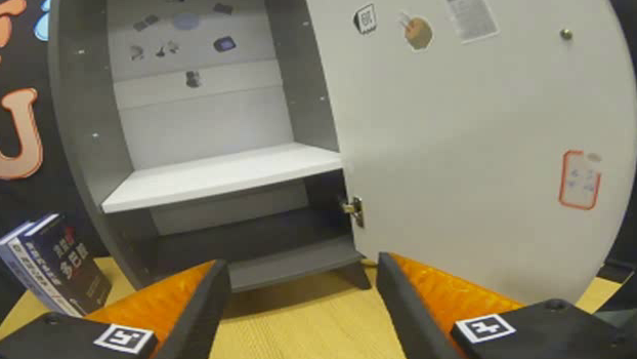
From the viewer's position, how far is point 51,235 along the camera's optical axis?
477 millimetres

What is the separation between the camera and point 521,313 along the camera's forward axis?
0.078 m

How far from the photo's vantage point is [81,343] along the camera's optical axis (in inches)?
2.40

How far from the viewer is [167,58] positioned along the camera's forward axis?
0.649 metres

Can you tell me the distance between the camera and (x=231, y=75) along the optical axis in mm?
716

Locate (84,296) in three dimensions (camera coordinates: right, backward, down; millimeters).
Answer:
(-468, -524, 292)

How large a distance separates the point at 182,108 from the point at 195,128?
0.061m

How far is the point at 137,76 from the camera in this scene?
2.073 feet

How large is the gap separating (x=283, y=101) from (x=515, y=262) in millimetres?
647

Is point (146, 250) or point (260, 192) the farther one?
point (260, 192)

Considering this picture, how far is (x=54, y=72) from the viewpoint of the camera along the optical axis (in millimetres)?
324

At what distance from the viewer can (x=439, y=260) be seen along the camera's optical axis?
1.311ft

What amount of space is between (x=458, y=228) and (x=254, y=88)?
1.911ft

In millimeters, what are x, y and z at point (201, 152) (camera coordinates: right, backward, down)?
(-267, -731, -68)

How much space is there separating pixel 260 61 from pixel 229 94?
0.119 m
